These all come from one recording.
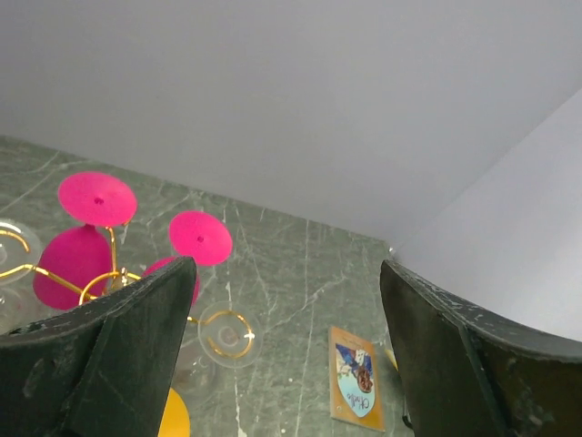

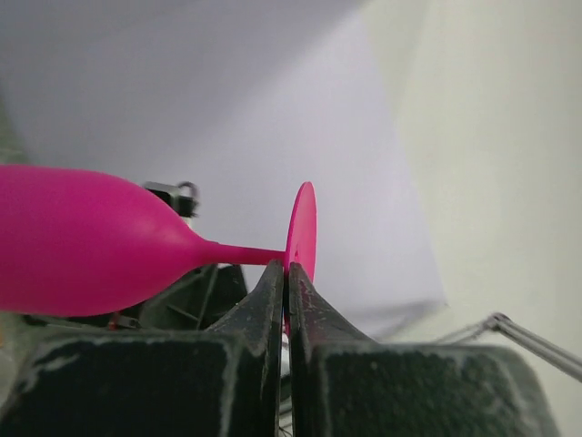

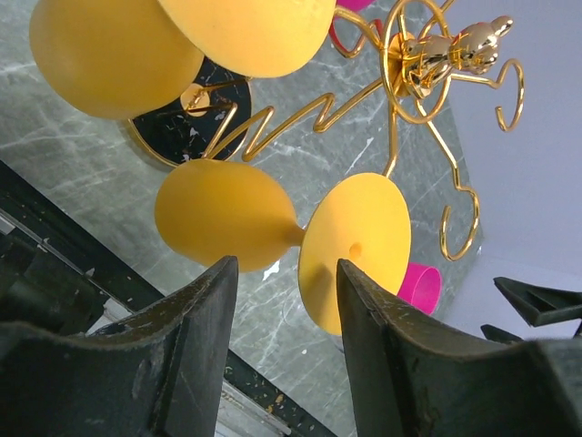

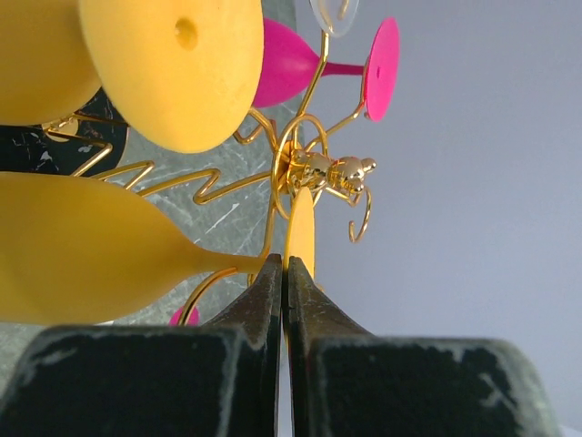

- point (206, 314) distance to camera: 26.0 in.
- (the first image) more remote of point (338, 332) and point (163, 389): Point (338, 332).
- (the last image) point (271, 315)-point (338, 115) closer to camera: Point (271, 315).
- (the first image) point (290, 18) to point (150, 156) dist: 17.1 in.
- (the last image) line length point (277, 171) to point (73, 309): 5.1 in.
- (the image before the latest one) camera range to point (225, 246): 8.4 in.
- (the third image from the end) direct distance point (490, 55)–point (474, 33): 3.0 in.
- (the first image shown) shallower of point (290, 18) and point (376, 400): Point (290, 18).
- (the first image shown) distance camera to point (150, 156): 32.6 in.
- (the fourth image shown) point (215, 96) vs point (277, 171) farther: Point (277, 171).
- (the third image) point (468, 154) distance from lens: 34.8 in.
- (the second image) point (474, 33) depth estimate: 37.3 in.
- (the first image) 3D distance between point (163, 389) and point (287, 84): 28.1 in.
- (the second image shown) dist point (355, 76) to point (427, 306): 26.2 in.
